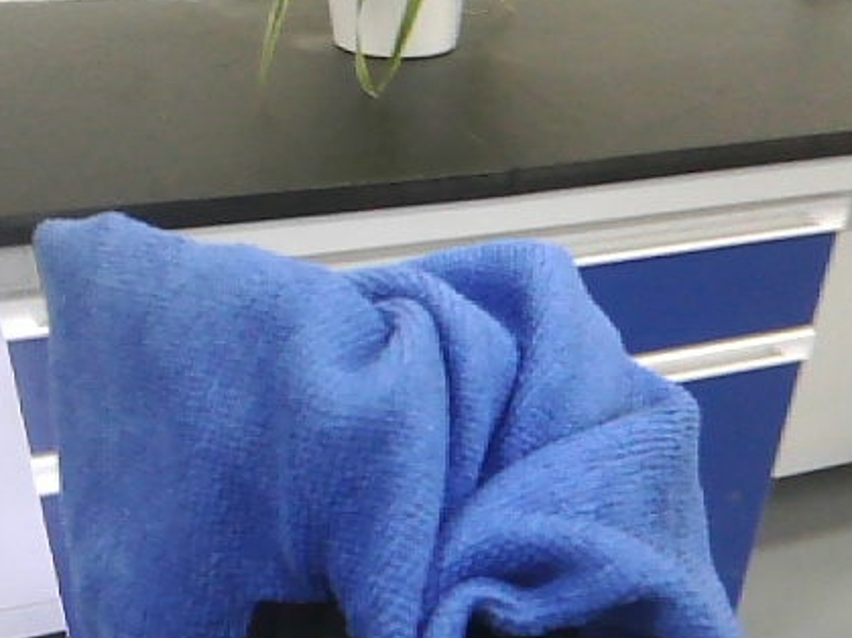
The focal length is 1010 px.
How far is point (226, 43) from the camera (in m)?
1.150
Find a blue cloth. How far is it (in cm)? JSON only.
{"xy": [432, 445], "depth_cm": 10.7}
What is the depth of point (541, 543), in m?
0.104
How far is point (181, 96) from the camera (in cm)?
97.7
